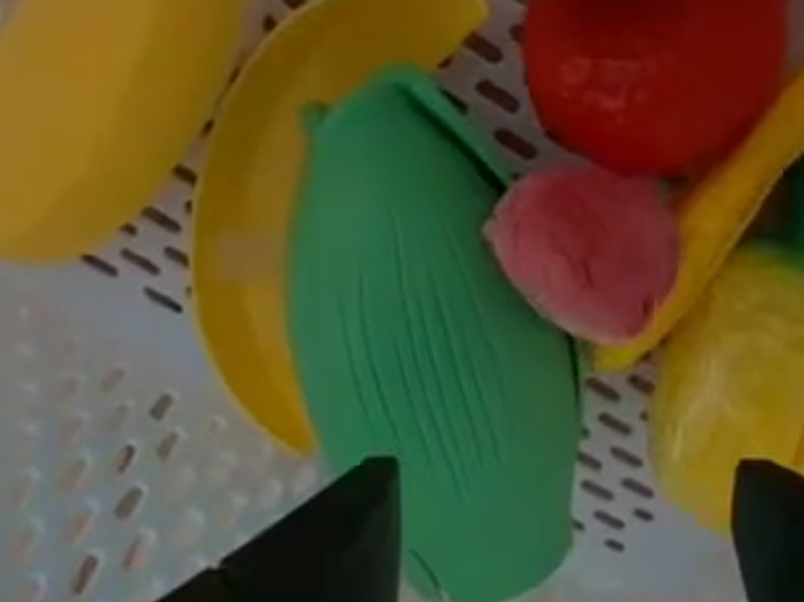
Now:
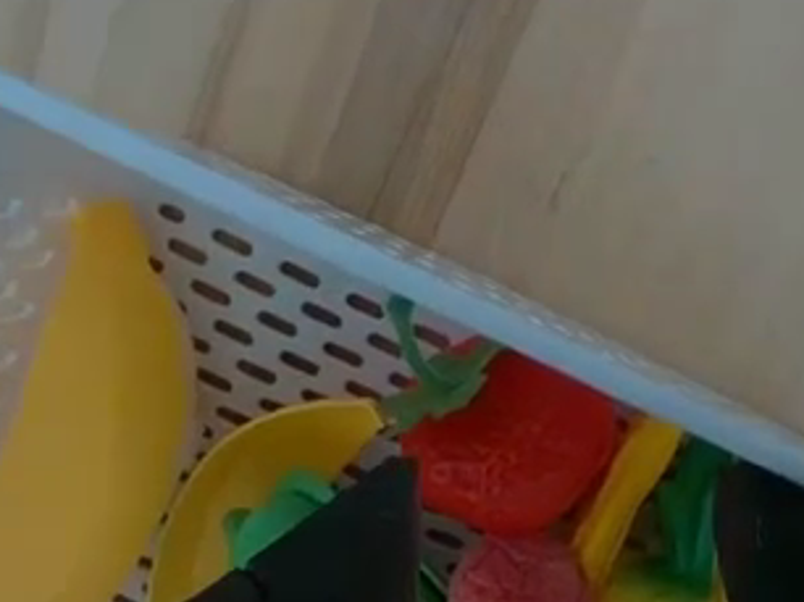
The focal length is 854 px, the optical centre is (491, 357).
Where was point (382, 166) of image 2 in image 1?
out of view
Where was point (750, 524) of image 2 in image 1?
on the gripper
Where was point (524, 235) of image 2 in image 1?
out of view
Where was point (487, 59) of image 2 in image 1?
out of view
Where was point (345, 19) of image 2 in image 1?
out of view
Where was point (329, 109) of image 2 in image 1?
out of view
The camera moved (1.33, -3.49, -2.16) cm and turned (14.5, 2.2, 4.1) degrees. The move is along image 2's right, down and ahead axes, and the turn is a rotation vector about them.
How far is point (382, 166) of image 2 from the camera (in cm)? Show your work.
In image 1: out of view, so can't triangulate
Depth by eye ≈ 16.5 cm
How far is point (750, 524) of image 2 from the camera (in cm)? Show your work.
In image 1: it moves with the camera, so can't triangulate
Depth by eye ≈ 9.4 cm
